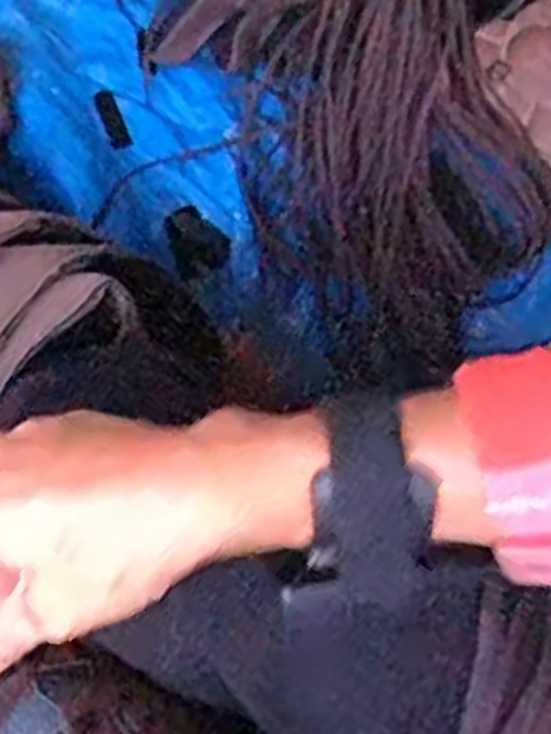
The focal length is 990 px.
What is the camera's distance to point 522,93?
902 millimetres

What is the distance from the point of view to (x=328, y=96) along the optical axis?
79.6 cm

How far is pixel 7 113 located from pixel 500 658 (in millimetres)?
597

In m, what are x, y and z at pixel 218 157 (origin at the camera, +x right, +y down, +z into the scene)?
(-0.048, -0.178, 0.821)

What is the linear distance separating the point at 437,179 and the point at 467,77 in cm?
8.9

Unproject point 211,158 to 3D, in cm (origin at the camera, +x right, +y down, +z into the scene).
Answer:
(-5.4, -17.6, 81.9)

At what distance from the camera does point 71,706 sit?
0.36 meters

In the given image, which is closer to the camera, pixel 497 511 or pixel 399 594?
pixel 497 511

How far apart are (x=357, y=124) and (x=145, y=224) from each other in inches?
7.57

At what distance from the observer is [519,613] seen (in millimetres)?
383

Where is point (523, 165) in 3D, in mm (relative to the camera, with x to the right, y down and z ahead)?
(206, -169, 825)

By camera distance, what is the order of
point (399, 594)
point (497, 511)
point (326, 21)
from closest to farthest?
point (497, 511) → point (399, 594) → point (326, 21)

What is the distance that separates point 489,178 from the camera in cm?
81.1

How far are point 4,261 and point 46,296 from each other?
30mm

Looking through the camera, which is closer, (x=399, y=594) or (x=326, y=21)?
(x=399, y=594)

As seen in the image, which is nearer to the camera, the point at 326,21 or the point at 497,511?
the point at 497,511

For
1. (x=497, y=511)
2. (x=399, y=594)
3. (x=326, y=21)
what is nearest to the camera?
(x=497, y=511)

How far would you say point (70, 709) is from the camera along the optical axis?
359 millimetres

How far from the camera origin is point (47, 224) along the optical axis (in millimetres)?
469

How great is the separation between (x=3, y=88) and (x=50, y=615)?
0.58 metres

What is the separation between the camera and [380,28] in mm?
766

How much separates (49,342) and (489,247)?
19.36 inches

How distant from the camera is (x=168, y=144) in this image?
0.83 metres
